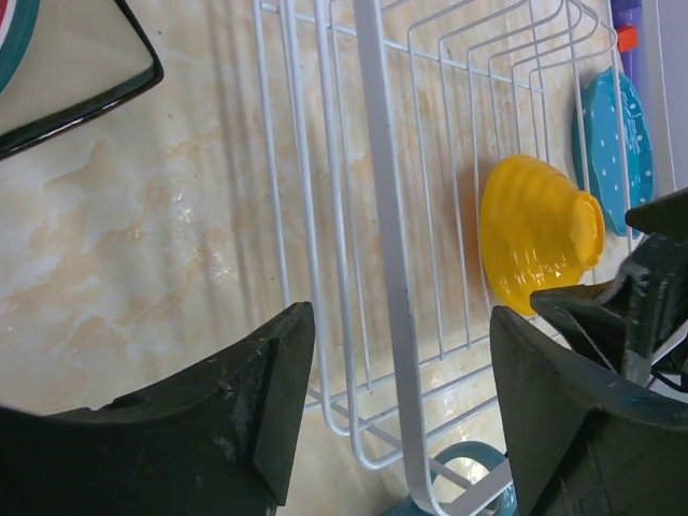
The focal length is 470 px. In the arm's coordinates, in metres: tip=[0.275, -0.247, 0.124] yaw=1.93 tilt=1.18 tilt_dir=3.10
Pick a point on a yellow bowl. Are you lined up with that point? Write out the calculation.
Yellow bowl: pixel (541, 217)
Going straight down, the gripper lands at: (399, 318)
Gap right in the picture ≈ 0.173 m
Gap up in the picture ≈ 0.069 m
Picture right, in the arm's axes = (cos(yaw), sin(yaw)) = (cos(1.93), sin(1.93)) = (-0.352, 0.936)
Picture up, in the arm's axes = (-sin(yaw), cos(yaw)) = (-0.936, -0.352)
Move = gap right × picture right + gap up × picture up = 0.173 × (-0.352, 0.936) + 0.069 × (-0.936, -0.352) = (-0.125, 0.138) m
New position = tip + move = (0.275, -0.247) + (-0.125, 0.138) = (0.150, -0.109) m
Distance to move = √((-0.125)² + 0.138²) = 0.186 m
Lined up (within 0.02 m)? 0.186 ≥ 0.02, so no
